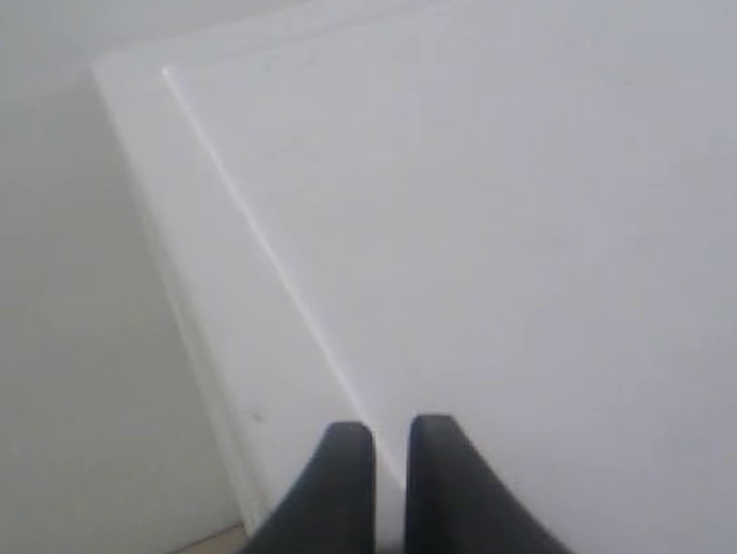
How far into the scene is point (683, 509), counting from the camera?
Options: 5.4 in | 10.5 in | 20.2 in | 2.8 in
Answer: 5.4 in
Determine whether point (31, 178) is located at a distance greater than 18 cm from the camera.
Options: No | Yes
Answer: Yes
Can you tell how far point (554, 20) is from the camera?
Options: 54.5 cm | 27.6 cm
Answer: 27.6 cm
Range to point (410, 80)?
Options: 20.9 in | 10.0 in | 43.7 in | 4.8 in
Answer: 10.0 in
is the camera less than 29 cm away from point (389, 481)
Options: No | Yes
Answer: Yes
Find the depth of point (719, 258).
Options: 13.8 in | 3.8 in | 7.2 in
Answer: 7.2 in
